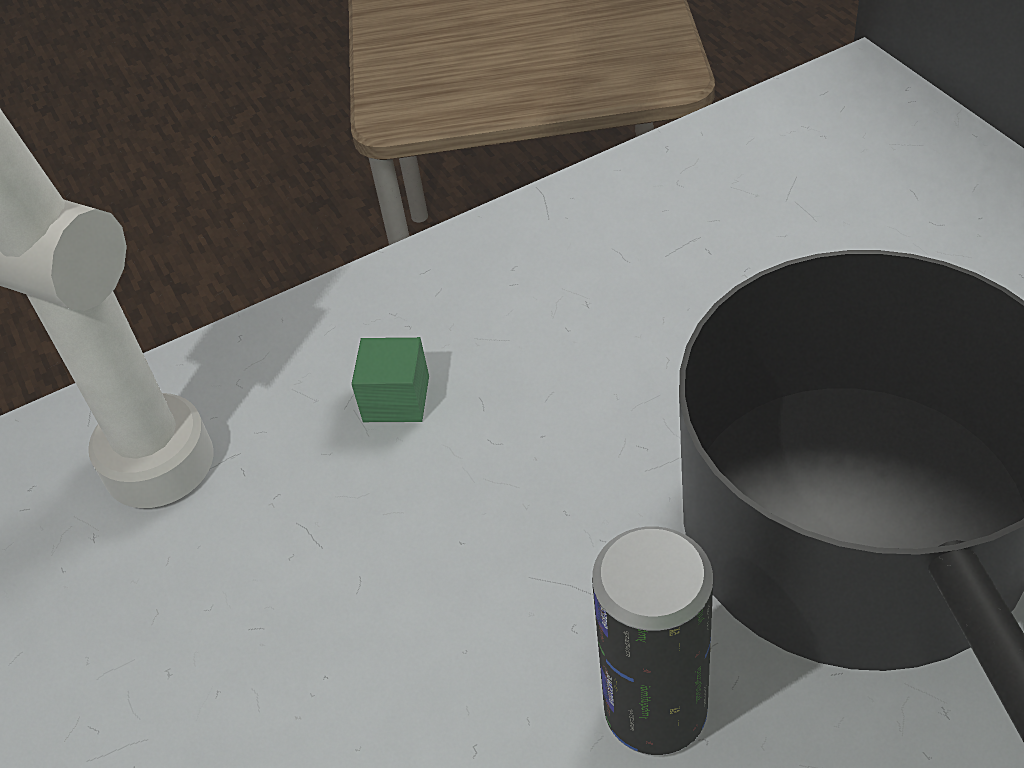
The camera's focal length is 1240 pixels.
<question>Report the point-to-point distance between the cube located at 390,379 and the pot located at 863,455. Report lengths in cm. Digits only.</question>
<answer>28.8</answer>
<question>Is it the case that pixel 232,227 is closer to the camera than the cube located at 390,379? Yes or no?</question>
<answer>No.</answer>
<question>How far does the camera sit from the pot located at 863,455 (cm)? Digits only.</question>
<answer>73.0</answer>
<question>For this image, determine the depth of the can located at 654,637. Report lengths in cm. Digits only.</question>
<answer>53.2</answer>
